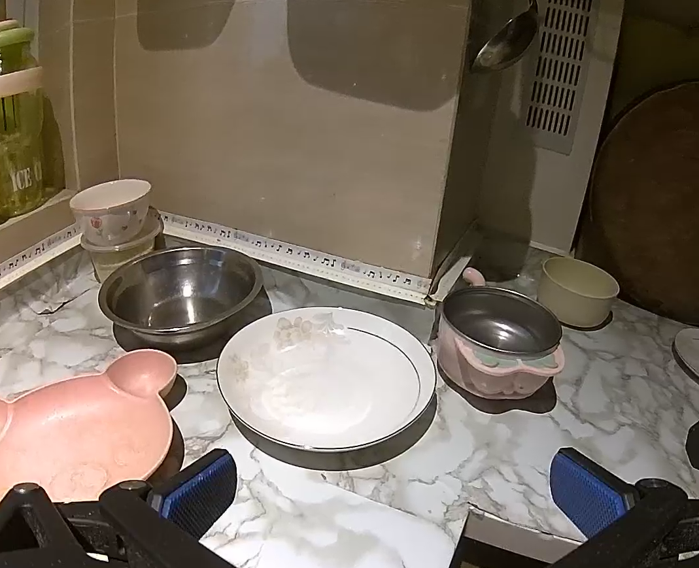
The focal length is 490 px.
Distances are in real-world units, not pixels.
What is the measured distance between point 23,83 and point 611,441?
77.4 cm

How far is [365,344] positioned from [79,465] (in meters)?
0.309

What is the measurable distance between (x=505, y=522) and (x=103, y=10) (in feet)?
2.471

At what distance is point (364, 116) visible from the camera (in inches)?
18.68

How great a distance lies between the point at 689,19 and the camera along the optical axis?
486 millimetres

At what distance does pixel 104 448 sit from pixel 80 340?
0.184 m

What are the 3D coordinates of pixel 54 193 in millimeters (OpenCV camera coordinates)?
(-417, -136, 592)

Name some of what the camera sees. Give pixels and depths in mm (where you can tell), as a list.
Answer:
- cream bowl (577, 289)
- green jar (11, 121): 484 mm
- large white plate (329, 376): 471 mm
- marble counter (616, 423): 437 mm
- pink-sided steel bowl (496, 342)
- pink bear-shaped plate (65, 430): 389 mm

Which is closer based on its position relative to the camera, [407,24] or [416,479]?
[416,479]

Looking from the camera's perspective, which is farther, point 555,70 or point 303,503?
point 555,70

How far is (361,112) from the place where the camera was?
474mm

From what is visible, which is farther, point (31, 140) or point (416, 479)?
point (31, 140)

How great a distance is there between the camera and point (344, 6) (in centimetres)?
43.1

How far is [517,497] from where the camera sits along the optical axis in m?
0.357

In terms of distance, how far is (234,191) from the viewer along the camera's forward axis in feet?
1.930

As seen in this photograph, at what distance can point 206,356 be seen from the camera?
1.643 ft

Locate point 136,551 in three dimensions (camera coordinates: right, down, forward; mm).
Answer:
(-38, 45, 69)

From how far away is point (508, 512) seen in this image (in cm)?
34.4
